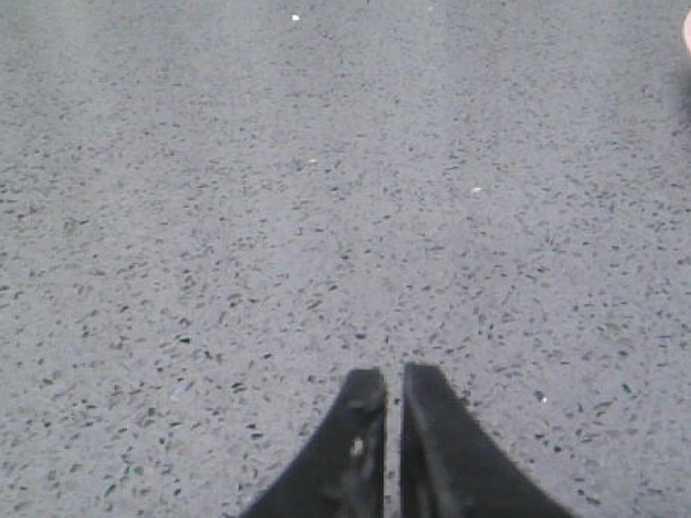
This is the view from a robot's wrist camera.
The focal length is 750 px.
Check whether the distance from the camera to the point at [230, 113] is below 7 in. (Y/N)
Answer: N
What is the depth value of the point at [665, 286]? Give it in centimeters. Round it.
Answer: roughly 21 cm
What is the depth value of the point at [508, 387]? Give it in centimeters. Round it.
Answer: roughly 18 cm
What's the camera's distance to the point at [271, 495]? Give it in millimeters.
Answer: roughly 77 mm
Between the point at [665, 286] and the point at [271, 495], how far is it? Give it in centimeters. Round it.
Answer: roughly 17 cm
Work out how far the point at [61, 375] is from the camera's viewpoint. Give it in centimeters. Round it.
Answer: roughly 20 cm
